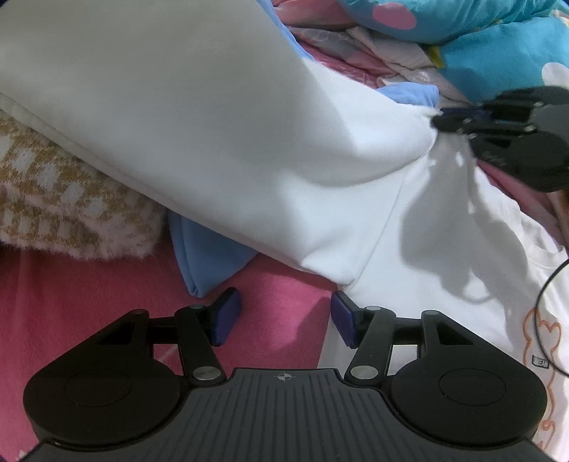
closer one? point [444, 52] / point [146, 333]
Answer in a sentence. Point [146, 333] is closer to the camera.
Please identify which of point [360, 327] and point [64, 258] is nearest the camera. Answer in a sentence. I'd say point [360, 327].
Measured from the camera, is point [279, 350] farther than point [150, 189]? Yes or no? Yes
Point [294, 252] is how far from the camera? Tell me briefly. About 5.8 inches from the camera.
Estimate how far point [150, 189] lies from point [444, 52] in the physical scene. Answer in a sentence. It's about 15.7 inches.
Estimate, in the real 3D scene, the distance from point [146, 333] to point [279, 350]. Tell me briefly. Around 3.3 inches.
